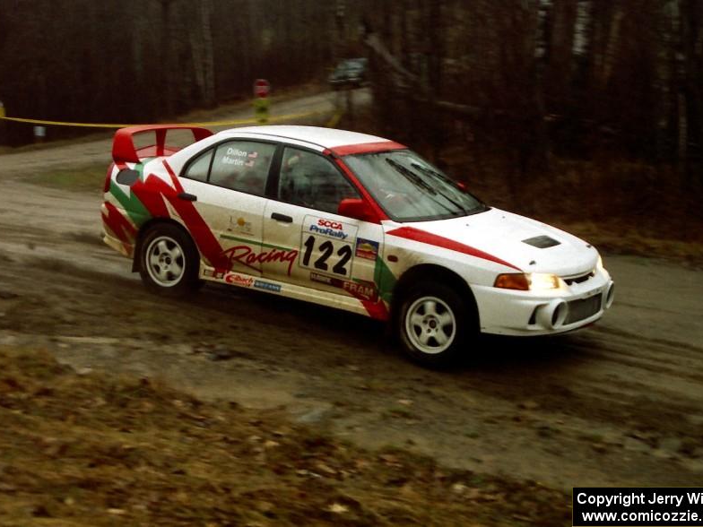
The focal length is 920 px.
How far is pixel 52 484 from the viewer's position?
4493mm

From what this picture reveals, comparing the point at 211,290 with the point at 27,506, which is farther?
the point at 211,290

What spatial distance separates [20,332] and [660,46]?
1056 centimetres

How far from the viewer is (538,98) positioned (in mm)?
15138

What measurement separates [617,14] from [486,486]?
12.4 m

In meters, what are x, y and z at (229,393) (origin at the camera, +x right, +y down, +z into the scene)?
(-0.90, 0.96, 6.80)

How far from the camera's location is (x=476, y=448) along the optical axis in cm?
595

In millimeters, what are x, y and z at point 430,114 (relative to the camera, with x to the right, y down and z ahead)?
(1416, -2664, 16398)

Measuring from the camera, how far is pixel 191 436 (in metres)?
5.76

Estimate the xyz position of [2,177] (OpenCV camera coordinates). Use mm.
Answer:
(-7400, -1833, 19528)

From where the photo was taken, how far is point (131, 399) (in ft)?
20.9

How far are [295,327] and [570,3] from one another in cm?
1087

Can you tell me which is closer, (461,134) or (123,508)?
(123,508)

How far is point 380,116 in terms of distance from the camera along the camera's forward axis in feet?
56.9

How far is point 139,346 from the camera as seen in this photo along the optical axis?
25.1 ft

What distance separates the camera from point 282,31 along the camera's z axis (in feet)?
182

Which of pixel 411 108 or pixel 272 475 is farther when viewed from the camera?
pixel 411 108

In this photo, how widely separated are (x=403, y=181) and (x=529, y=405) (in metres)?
2.49

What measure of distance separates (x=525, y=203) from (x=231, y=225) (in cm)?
773

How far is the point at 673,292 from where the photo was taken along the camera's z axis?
10.3 metres

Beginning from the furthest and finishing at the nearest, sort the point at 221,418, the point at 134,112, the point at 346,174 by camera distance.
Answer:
the point at 134,112
the point at 346,174
the point at 221,418

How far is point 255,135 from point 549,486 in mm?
4587

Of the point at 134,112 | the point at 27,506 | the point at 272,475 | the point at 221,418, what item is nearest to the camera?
the point at 27,506
